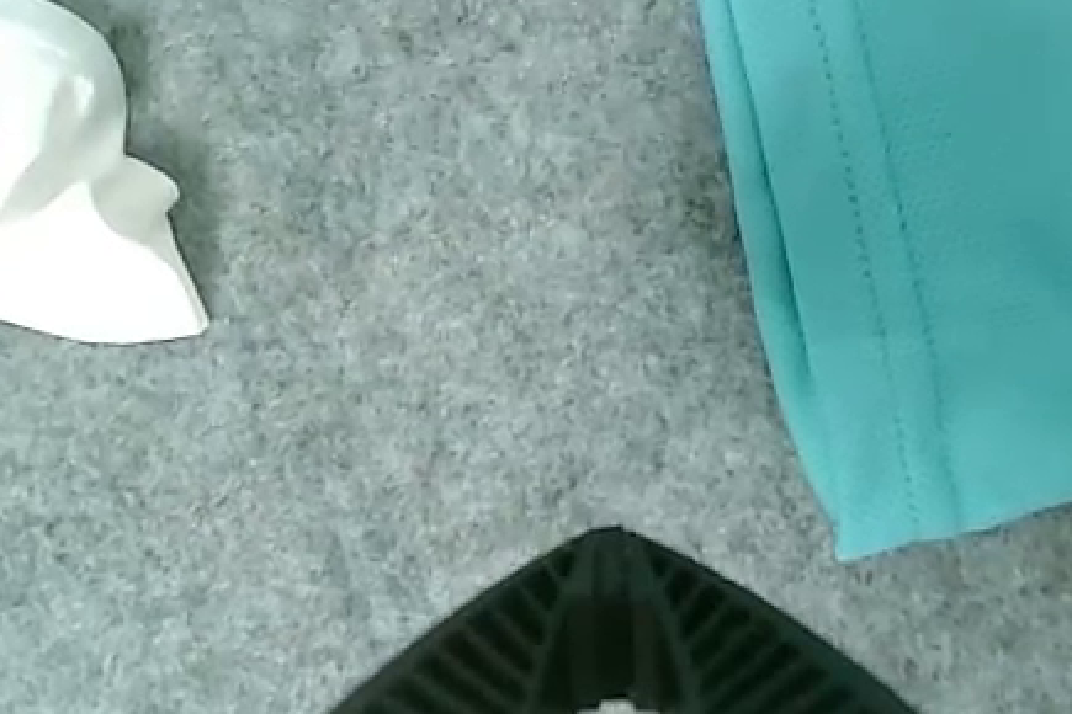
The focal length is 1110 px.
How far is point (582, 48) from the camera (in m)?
0.182
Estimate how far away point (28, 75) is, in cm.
17.0
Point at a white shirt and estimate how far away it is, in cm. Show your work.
Position in the image: (33, 176)
Edge pixels: (57, 6), (57, 336)
Span in pixels = 336 - 6 = 330 px
True span ~ 5.4 cm
Distance = focal length * true span / span in pixels = 1110 * 5.4 / 330 = 18.2 cm
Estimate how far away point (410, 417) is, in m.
0.192
